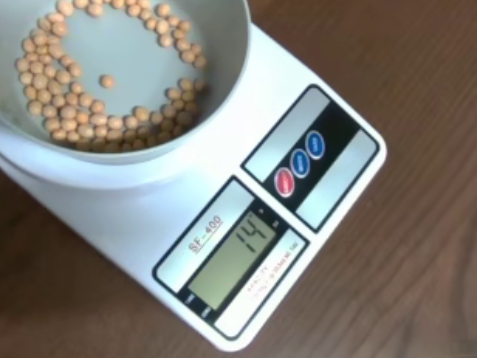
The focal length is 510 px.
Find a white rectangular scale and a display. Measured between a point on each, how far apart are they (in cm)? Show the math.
White rectangular scale: at (216, 234), depth ≈ 26.1 cm
Display: at (250, 239), depth ≈ 26.5 cm
Difference across the image ≈ 1.8 cm
Depth difference = 26.5 - 26.1 = 0.4 cm
Straight-line distance = sqrt(difference across the image^2 + depth difference^2) = sqrt(1.8^2 + 0.4^2) = 1.8 cm
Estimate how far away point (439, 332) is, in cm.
29.0
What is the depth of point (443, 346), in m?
0.289
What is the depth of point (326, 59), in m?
0.320
